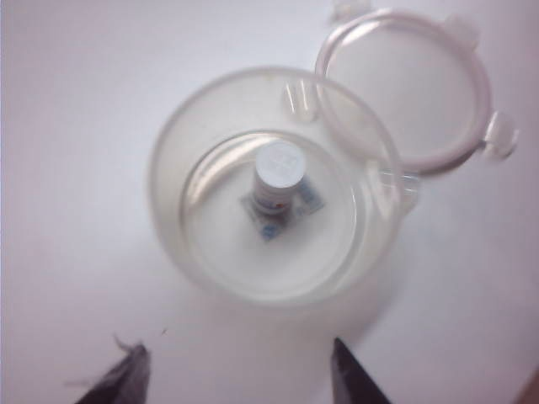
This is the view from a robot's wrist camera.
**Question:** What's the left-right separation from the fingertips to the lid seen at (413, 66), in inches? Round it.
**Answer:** Should be 5 inches to the right.

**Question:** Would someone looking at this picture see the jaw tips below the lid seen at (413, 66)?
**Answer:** Yes.

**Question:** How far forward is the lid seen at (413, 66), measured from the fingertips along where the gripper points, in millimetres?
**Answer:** Still 298 millimetres.

